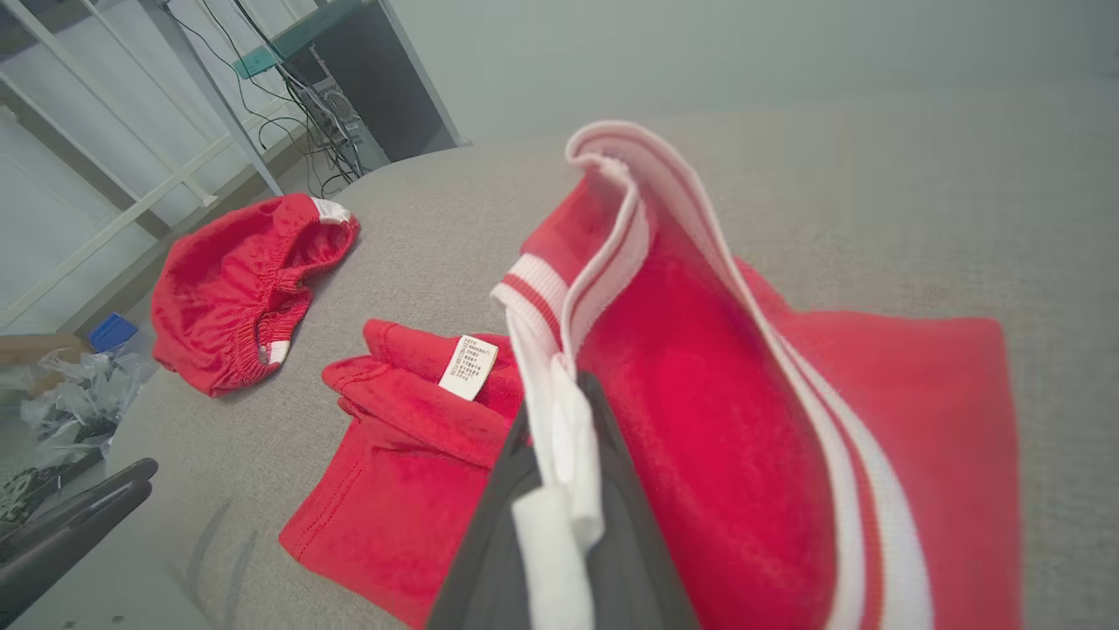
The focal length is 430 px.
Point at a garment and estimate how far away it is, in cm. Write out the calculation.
Position in the image: (231, 296)
Edge pixels: (183, 377), (293, 194)
Apparent size = √((293 - 183)² + (377 - 194)²) = 214 px
Actual size ≈ 18.9 cm
Distance from the camera = focal length · actual size / apparent size = 430 · 18.9 / 214 = 38.0 cm
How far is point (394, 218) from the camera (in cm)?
43.4
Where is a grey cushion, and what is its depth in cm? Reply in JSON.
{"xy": [919, 206], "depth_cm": 21.5}
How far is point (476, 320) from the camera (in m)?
0.274
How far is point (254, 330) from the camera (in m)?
0.338
